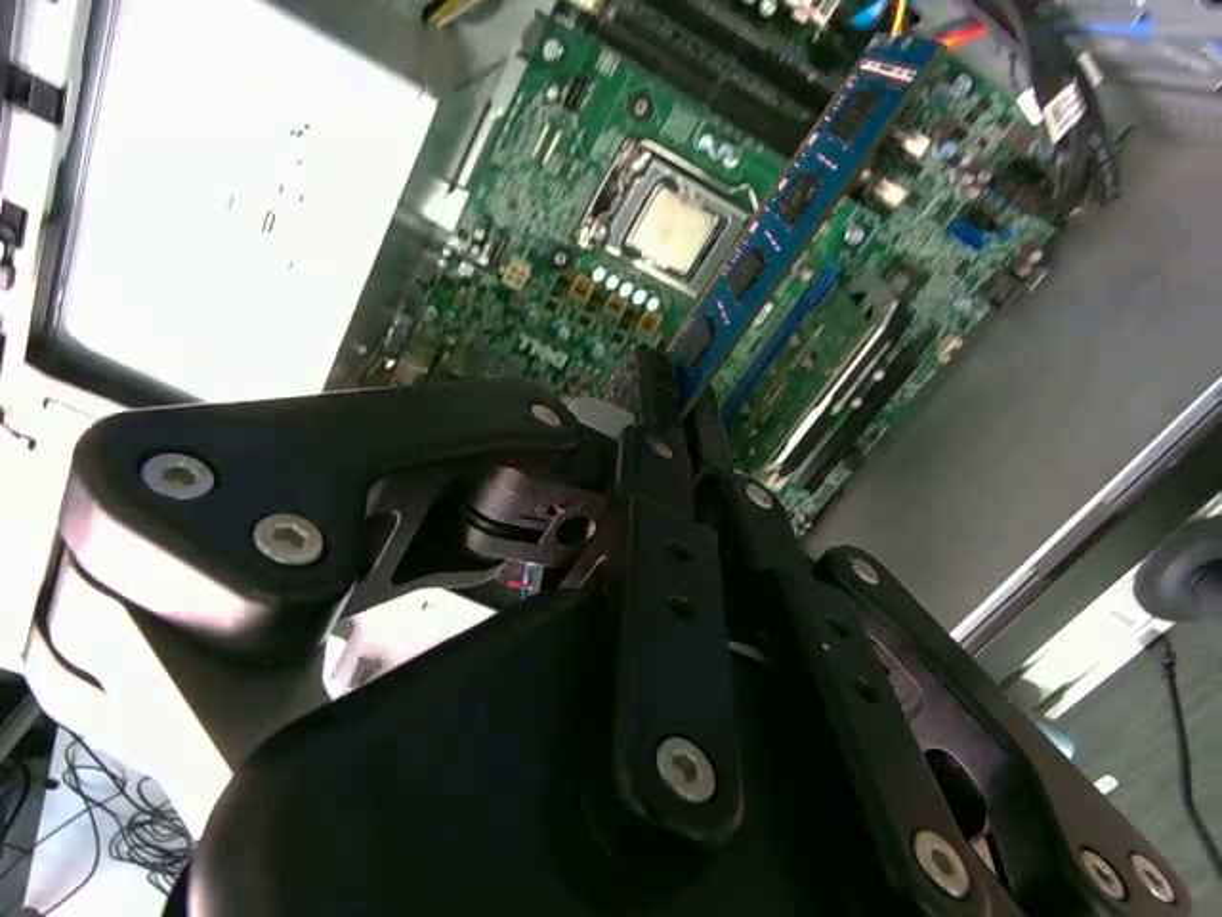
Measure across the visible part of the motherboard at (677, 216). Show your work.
True span ~ 24.8 cm
Opposite edges: (485, 148), (978, 324)
Span in the image = sqrt((978 - 485)**2 + (324 - 148)**2) = 523 px
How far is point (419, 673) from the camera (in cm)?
7.2
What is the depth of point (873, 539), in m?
0.379
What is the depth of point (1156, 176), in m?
0.307
